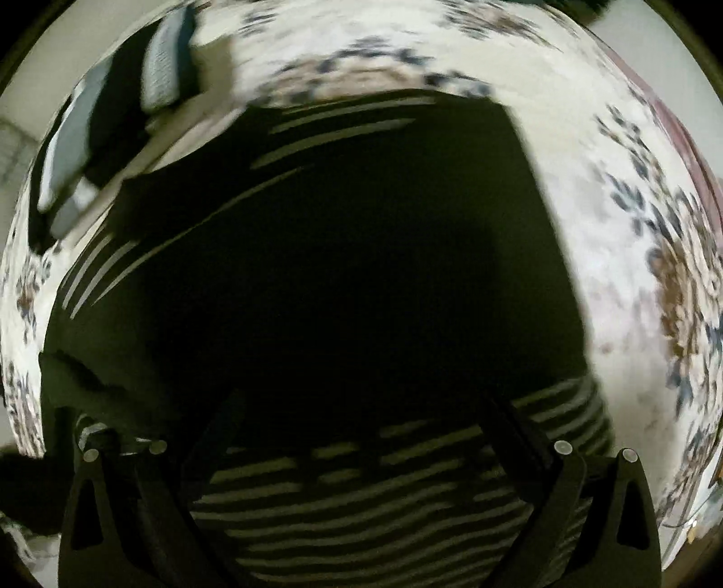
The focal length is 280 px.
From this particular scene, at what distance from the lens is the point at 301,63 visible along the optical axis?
0.615 ft
